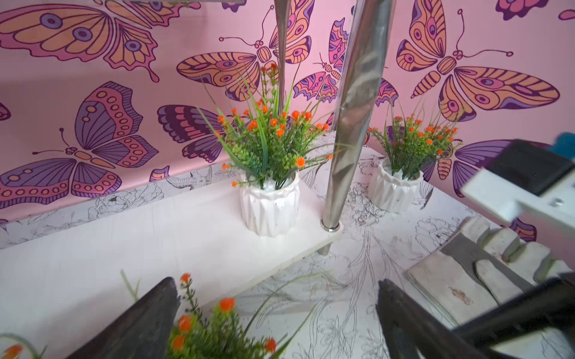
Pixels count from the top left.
Tell me the along-axis distance from the gripper's tips to the single orange-flowered plant located at (268,187). Answer: Approximately 17.0 centimeters.
How big is the sideways gap from the hand to the single orange-flowered plant located at (268,187), and which way? Answer: Left by 1.3 centimeters.
